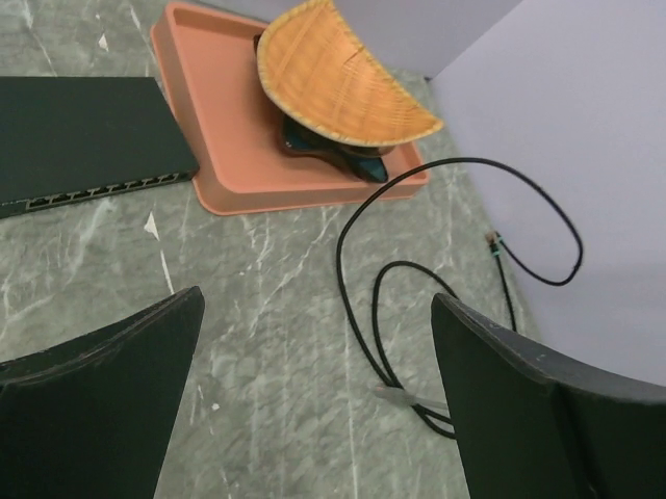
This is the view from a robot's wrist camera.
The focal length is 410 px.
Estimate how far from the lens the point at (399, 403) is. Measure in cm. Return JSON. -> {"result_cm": 44.6}
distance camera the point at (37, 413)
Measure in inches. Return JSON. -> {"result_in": 2.7}
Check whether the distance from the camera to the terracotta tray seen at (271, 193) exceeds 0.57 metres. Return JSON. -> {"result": false}
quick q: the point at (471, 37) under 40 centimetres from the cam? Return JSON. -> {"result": false}
